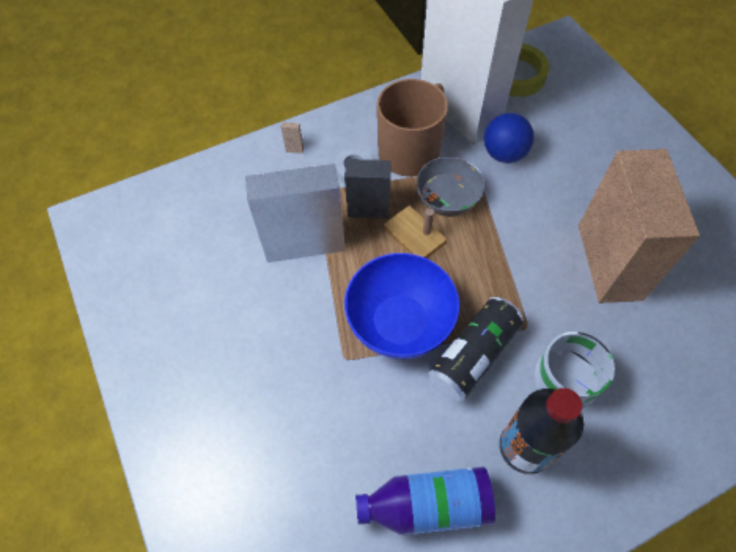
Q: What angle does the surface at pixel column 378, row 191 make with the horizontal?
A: 90 deg
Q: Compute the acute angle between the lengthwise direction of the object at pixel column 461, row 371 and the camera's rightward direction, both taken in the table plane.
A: 50 deg
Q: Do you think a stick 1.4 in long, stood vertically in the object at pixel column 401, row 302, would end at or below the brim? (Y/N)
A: Y
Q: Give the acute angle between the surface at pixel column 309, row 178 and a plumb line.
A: 90 deg
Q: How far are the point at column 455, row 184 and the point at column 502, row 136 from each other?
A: 3.8 in
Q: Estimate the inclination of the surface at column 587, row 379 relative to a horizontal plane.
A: 1 deg
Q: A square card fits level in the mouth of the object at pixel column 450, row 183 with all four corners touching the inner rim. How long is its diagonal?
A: 3.7 in
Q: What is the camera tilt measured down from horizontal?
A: 61 deg
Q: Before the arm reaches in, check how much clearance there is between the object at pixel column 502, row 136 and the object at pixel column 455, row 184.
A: 1.4 in
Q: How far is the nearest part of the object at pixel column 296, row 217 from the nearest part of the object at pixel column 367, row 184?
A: 0.9 in
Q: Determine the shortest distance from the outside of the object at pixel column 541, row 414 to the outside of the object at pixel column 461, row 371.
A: 2.1 in
